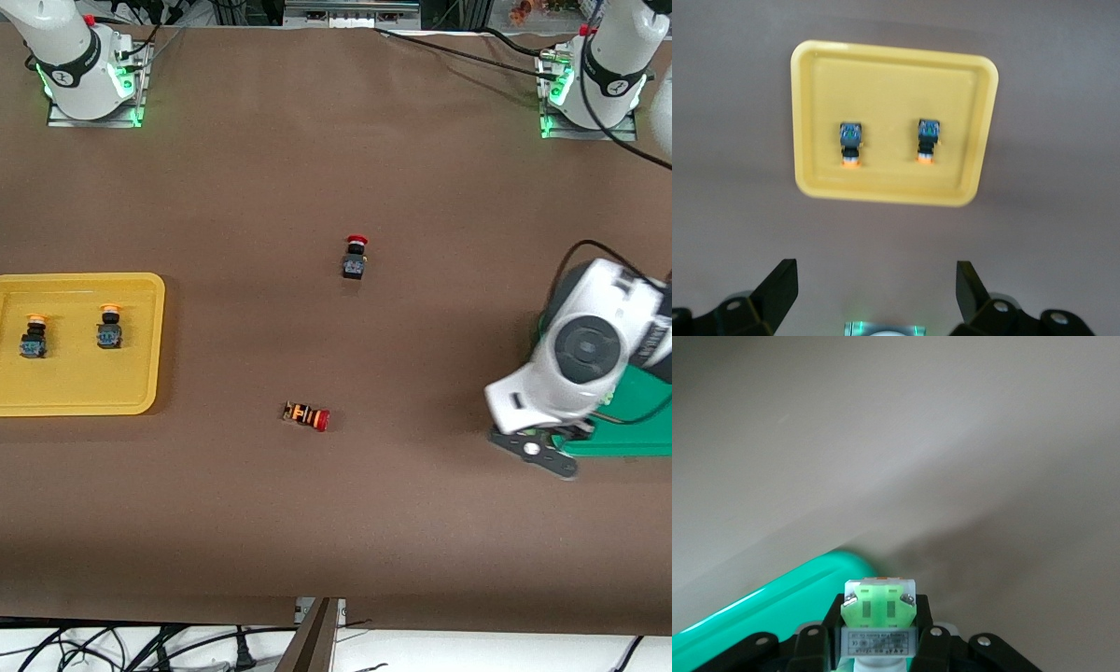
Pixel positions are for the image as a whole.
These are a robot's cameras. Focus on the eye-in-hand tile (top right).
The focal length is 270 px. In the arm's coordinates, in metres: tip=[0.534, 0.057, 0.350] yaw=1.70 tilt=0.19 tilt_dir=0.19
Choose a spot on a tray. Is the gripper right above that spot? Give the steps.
Tray: at (815, 105)
Going straight down, the gripper lands at: (887, 143)
Offset right in the image ≈ -0.124 m
Offset up in the image ≈ 0.072 m
Image right, in the arm's axes = (cos(yaw), sin(yaw)) = (cos(1.70), sin(1.70)) = (-0.129, 0.992)
Image up, in the arm's axes = (-sin(yaw), cos(yaw)) = (-0.992, -0.129)
Move = offset right × image right + offset up × image up = -0.124 × (-0.129, 0.992) + 0.072 × (-0.992, -0.129) = (-0.055, -0.132) m
Goal = tip + move = (0.534, 0.057) + (-0.055, -0.132) = (0.479, -0.075) m
Length of the move = √((-0.055)² + (-0.132)²) = 0.143 m
Lined up (within 0.02 m)? 0.143 ≥ 0.02, so no
